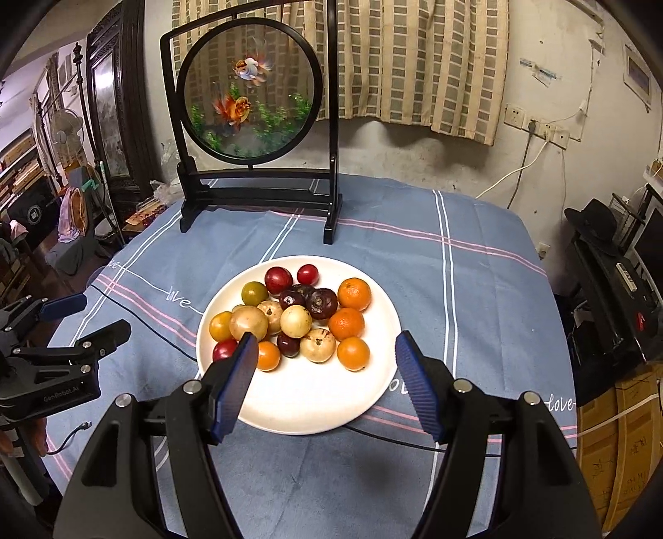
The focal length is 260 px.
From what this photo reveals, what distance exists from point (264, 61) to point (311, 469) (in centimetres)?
57.3

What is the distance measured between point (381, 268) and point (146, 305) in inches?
15.98

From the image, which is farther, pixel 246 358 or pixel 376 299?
pixel 376 299

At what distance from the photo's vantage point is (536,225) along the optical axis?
3.014 feet

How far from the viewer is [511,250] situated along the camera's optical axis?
414 millimetres

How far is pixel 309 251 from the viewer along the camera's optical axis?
1.486ft

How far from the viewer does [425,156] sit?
37.24 inches

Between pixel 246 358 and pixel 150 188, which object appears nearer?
pixel 246 358

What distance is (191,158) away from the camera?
48.6 centimetres

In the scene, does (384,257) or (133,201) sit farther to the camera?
(133,201)

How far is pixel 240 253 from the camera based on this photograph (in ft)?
1.449

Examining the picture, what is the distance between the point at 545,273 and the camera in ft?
1.273

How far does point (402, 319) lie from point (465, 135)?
2.576 feet

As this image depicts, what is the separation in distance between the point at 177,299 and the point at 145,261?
0.168m

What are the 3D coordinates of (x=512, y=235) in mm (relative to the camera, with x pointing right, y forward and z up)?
(407, 453, 78)

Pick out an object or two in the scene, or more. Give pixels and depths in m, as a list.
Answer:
- checked curtain (414, 62): 0.616 m
- white plate (314, 398): 0.264 m

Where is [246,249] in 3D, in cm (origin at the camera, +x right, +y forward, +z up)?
(-15.0, 44.9, 3.9)

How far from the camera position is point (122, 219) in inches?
55.29
